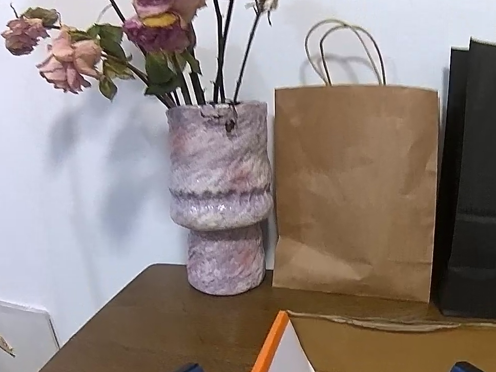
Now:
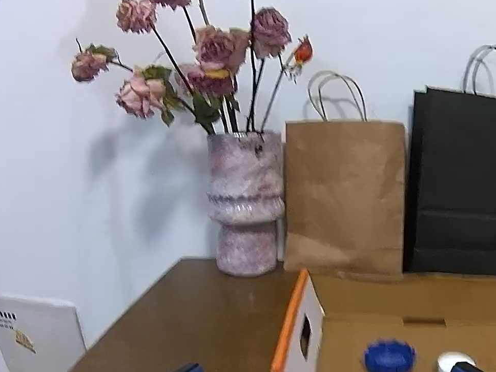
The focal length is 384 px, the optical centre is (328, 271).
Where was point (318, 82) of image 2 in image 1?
[320, 35]
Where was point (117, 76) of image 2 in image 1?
hidden
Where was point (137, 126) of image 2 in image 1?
[96, 102]
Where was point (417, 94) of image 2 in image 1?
[456, 51]
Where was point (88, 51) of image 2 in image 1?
[25, 16]
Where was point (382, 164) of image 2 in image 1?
[407, 147]
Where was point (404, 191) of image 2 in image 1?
[436, 184]
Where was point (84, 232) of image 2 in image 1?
[49, 229]
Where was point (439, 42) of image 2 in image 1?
out of view
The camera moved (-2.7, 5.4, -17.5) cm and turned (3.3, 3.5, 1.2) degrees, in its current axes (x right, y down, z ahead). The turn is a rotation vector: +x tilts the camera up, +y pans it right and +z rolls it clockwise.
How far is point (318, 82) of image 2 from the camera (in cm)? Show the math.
In image 1: (320, 35)
Lens distortion: too large to triangulate
Depth by eye ≈ 63.1 cm
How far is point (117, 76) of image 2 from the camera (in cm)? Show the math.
In image 1: hidden, so can't triangulate
Depth by eye ≈ 63.1 cm
